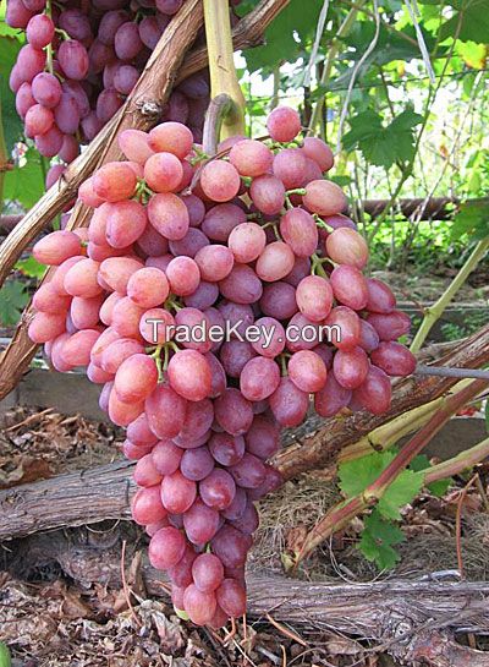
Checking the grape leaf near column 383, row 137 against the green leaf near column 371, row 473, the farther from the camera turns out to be the grape leaf.
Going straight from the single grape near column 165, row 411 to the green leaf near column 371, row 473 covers 45.0 cm.
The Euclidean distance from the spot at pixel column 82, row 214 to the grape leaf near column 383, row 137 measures 73.9 cm.
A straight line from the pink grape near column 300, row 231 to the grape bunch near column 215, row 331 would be 6.9 cm long.
